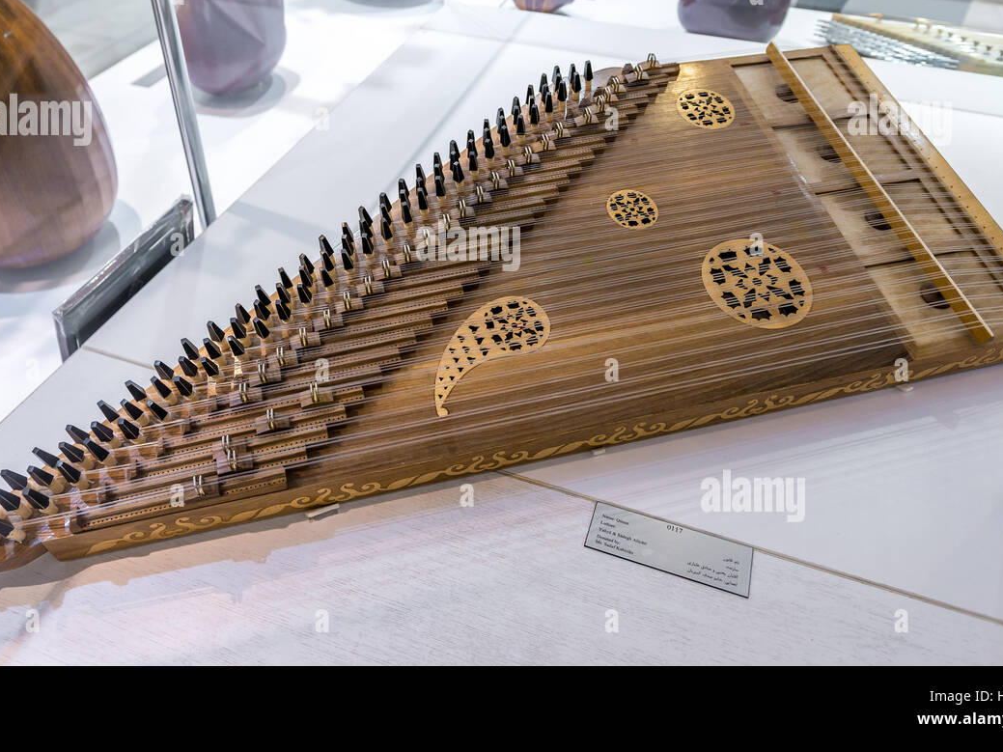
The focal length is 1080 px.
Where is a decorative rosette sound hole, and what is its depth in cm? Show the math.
Location: (489, 341)
Opposite edges: (433, 384), (539, 305)
Apparent span = √((539 - 433)² + (384 - 305)²) = 132 px
Actual span ≈ 9.3 cm
Depth = focal length · actual span / apparent span = 1080 · 9.3 / 132 = 76.1 cm
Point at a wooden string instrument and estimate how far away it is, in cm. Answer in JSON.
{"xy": [504, 353], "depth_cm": 75.0}
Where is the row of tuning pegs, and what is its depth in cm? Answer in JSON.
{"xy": [254, 321], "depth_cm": 75.5}
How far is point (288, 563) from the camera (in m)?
0.697
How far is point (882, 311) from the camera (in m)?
0.796
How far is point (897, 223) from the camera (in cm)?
86.5
